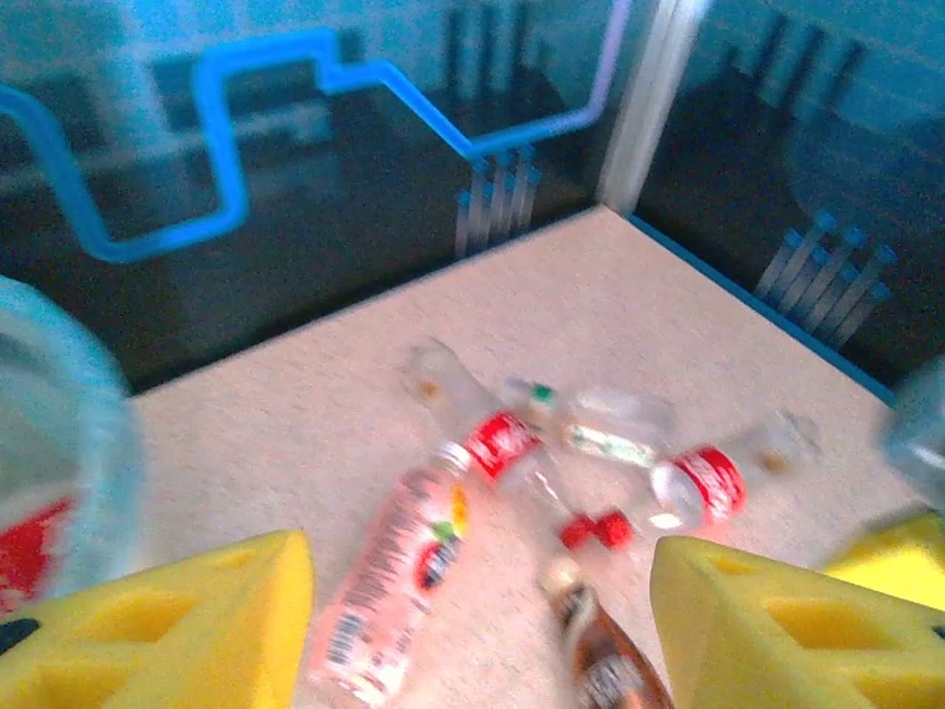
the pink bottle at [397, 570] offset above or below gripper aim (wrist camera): 253 millimeters down
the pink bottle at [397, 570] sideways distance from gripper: 59 millimeters to the left
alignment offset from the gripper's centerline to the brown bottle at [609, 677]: 87 millimeters to the right, then 292 millimeters down
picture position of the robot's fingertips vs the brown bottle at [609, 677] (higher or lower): higher
